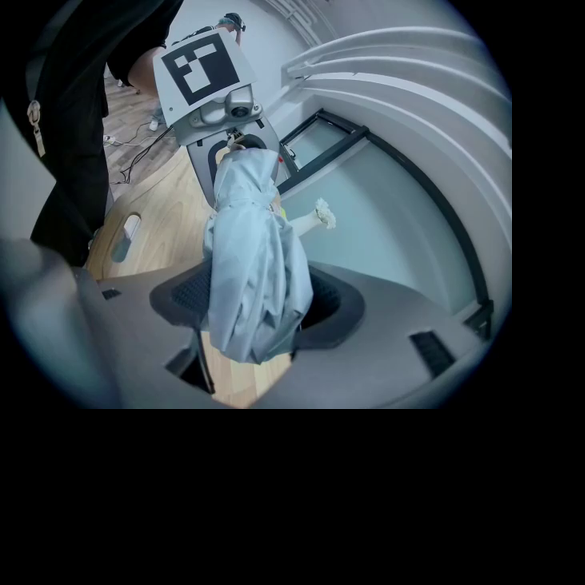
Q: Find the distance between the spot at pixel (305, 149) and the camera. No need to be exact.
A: 151 cm
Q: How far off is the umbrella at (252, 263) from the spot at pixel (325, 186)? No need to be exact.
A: 122 cm
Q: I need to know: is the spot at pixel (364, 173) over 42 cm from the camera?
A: Yes
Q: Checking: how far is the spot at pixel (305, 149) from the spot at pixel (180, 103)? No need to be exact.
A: 173 cm
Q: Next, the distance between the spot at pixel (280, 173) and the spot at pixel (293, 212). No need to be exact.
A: 65 cm
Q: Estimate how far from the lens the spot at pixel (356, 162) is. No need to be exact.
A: 91 cm
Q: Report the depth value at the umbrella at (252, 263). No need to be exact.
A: 9 cm
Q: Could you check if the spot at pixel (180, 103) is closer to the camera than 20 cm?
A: Yes
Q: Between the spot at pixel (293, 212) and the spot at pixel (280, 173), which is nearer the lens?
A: The spot at pixel (293, 212)
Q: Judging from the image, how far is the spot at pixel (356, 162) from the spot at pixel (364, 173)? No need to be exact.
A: 16 cm
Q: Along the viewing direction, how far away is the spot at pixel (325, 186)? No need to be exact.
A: 108 cm
